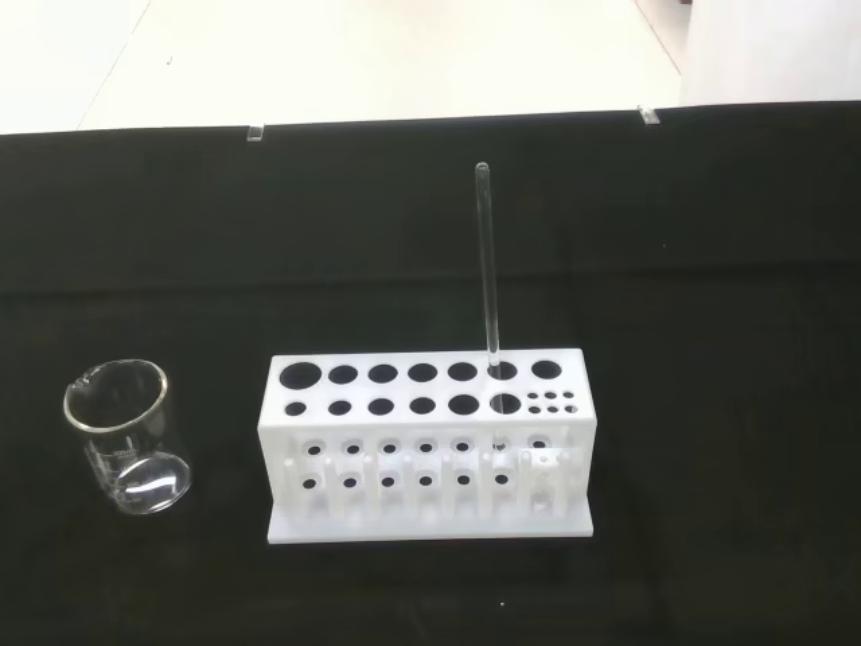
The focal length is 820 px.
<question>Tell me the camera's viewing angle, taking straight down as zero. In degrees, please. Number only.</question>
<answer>49</answer>
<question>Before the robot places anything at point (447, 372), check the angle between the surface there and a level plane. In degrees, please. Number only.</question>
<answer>2</answer>
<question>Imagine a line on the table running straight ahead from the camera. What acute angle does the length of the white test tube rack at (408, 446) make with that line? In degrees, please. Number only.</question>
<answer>89</answer>
